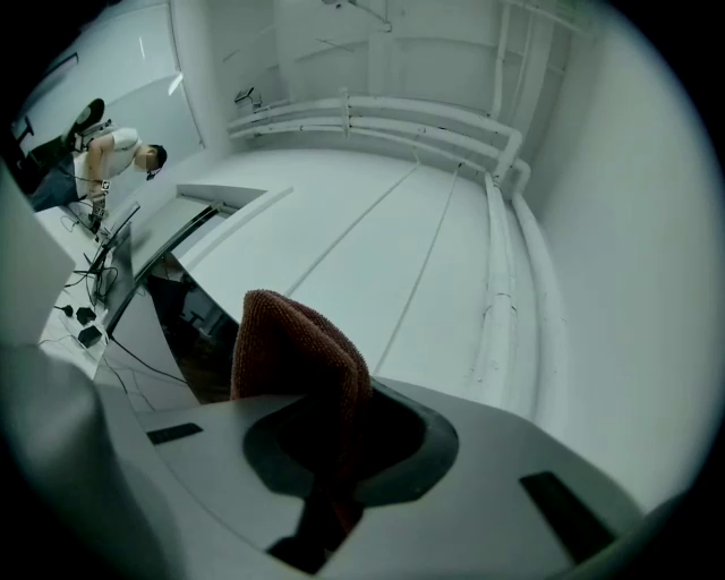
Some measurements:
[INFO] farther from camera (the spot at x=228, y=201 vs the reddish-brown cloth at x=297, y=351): the spot at x=228, y=201
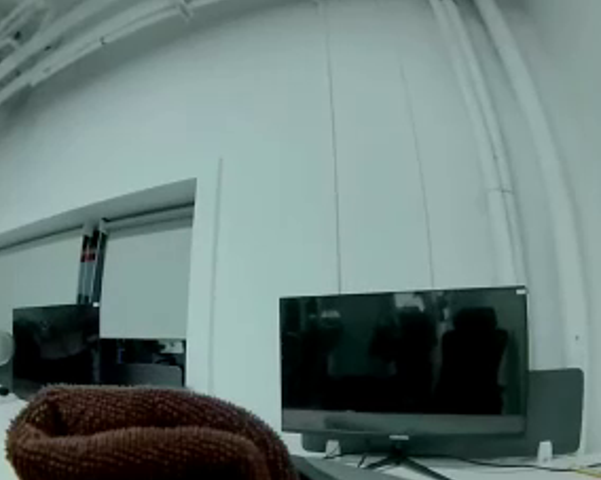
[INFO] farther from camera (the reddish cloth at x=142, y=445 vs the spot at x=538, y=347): the spot at x=538, y=347
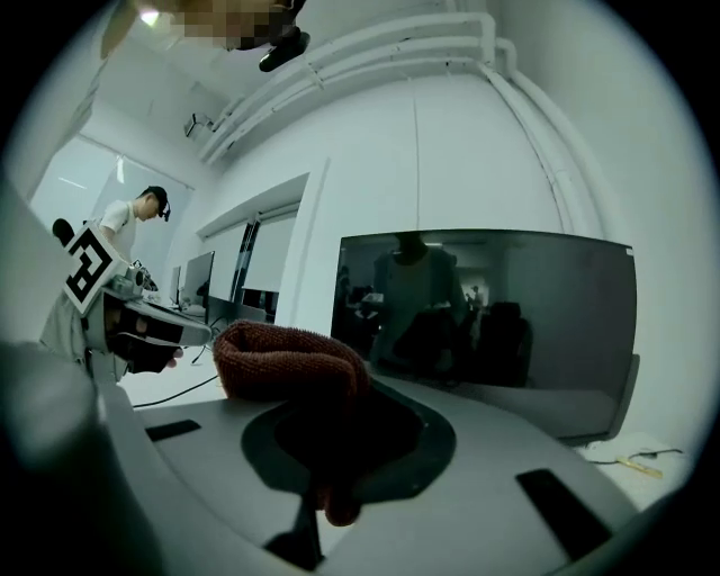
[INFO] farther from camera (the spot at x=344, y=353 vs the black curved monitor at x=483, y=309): the black curved monitor at x=483, y=309
